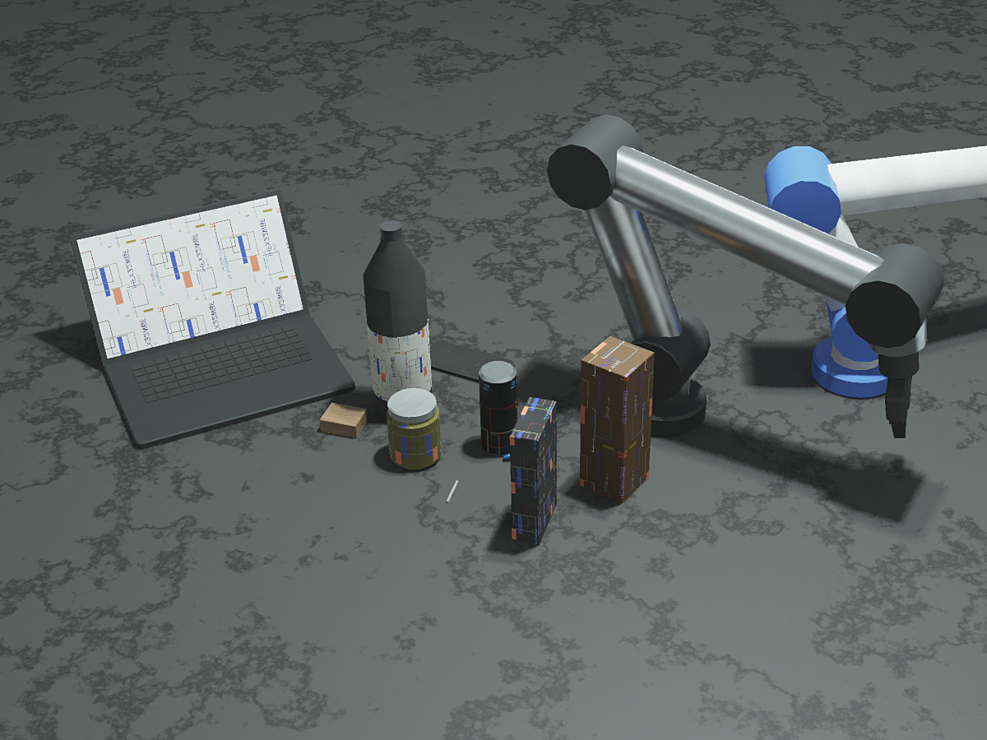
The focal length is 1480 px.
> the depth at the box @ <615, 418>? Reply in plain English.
It's roughly 196 cm from the lens.
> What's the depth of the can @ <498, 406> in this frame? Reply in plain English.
Estimated at 207 cm.
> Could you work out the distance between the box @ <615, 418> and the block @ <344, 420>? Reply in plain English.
I get 43 cm.
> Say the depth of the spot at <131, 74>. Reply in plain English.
328 cm or so.
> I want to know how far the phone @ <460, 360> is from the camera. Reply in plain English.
It's 231 cm away.
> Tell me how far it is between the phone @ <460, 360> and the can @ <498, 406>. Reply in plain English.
26 cm or so.
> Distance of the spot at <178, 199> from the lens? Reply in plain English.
Depth: 279 cm.
